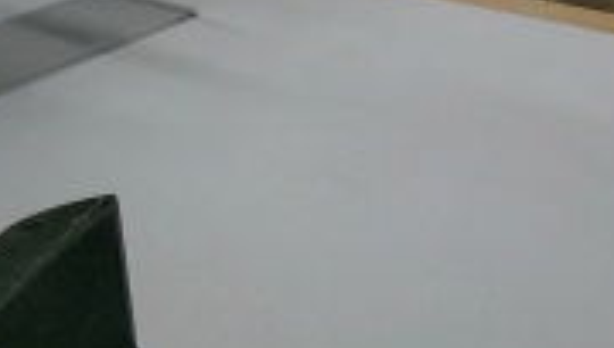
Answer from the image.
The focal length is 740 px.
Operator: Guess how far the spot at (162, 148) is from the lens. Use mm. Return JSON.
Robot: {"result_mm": 340}
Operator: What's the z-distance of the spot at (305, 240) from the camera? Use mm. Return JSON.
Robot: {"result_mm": 274}
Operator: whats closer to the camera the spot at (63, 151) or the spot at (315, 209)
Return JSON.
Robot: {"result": "spot at (315, 209)"}
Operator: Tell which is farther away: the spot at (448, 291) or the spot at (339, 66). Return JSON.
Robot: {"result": "spot at (339, 66)"}
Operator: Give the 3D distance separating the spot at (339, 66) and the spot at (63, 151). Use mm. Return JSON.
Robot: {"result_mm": 149}
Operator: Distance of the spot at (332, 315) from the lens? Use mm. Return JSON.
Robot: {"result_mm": 238}
